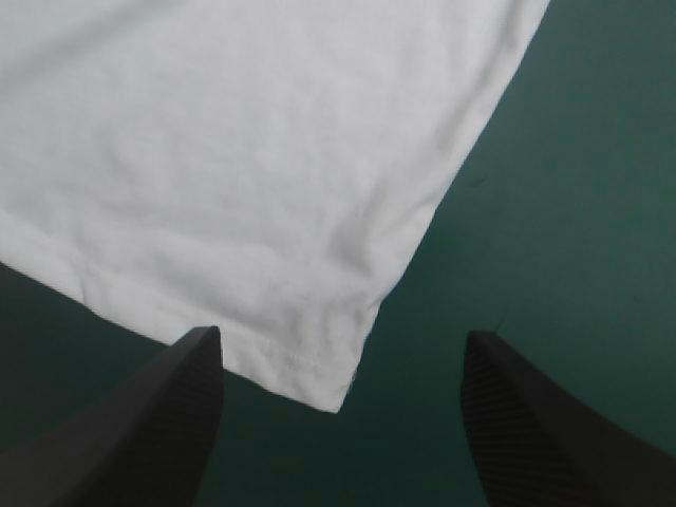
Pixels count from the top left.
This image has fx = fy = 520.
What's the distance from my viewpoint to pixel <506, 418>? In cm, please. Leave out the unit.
9.5
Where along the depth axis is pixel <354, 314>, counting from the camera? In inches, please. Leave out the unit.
9.5
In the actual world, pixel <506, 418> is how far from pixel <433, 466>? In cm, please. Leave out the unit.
17.3
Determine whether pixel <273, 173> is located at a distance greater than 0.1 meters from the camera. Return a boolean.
true
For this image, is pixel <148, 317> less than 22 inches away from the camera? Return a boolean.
true
